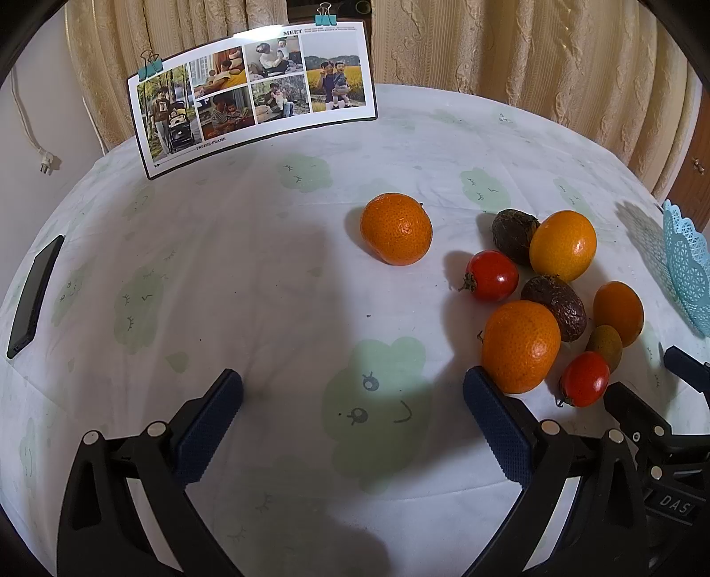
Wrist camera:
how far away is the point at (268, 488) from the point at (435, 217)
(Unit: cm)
18.2 centimeters
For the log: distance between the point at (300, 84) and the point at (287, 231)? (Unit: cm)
21.3 centimeters
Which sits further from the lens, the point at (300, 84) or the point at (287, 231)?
the point at (300, 84)
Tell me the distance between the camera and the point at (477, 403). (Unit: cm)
9.2 centimeters
